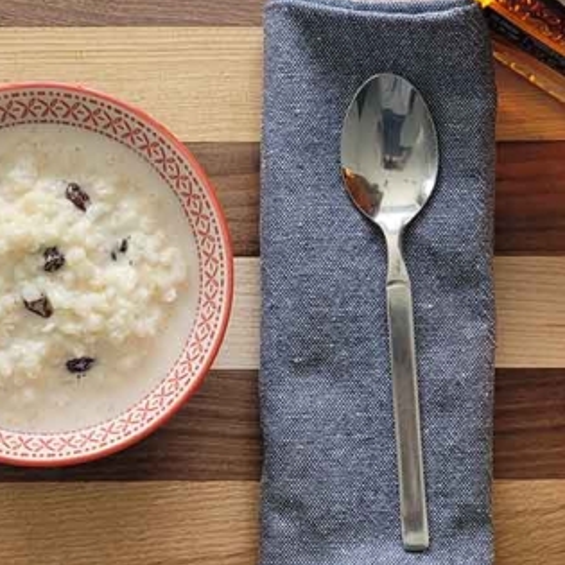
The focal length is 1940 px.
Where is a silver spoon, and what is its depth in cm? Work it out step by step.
Location: (391, 207)
Opposite edges: (384, 74), (417, 551)
Size in pixels = sqrt((417 - 384)^2 + (551 - 74)^2) = 478 px
Physical size: about 19.1 cm
Depth = focal length * physical size / size in pixels = 1940 * 19.1 / 478 = 77.5 cm
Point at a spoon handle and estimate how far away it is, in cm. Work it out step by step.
Location: (406, 400)
Opposite edges: (395, 235), (417, 551)
Size in pixels = sqrt((417 - 395)^2 + (551 - 235)^2) = 317 px
Physical size: about 12.6 cm
Depth = focal length * physical size / size in pixels = 1940 * 12.6 / 317 = 77.1 cm
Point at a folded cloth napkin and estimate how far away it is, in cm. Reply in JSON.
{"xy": [352, 321], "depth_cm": 77.6}
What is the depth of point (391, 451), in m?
0.774
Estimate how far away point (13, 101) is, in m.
0.755
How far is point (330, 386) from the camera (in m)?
0.778
